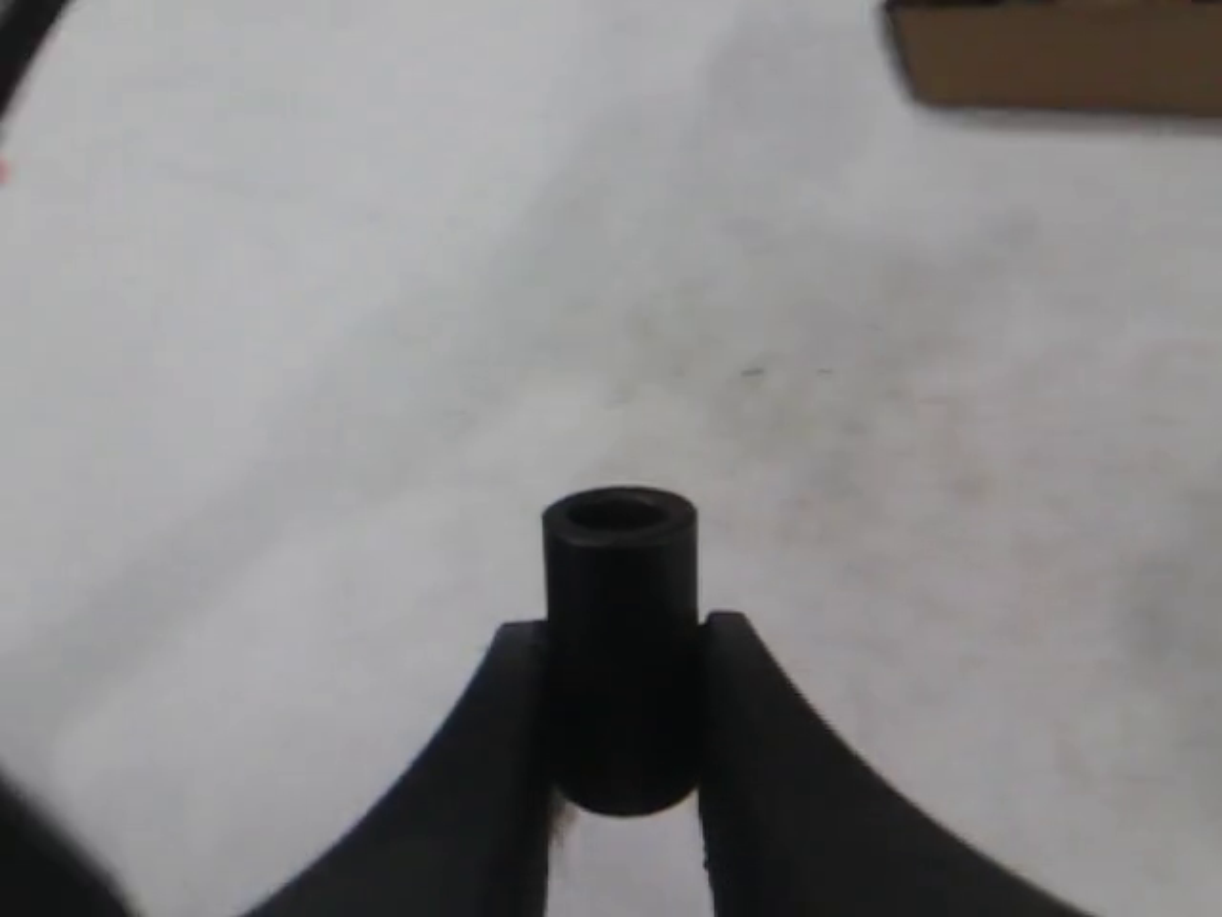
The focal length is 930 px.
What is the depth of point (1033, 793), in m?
0.260
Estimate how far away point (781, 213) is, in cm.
39.9
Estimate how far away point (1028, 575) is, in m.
0.285
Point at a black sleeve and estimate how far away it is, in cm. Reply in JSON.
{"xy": [615, 554], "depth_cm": 10.3}
